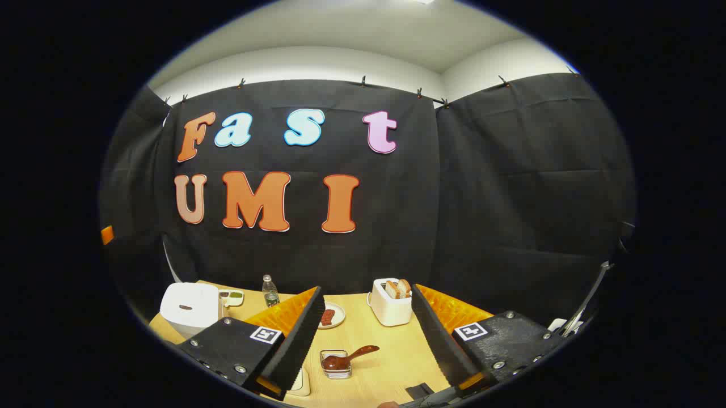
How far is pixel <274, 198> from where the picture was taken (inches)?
29.1 inches
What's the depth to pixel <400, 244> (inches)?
35.5 inches
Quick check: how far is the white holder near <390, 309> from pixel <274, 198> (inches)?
27.5 inches
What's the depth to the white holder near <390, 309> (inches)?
20.3 inches
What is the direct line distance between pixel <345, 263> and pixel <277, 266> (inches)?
13.5 inches
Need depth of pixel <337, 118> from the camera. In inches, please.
31.0 inches
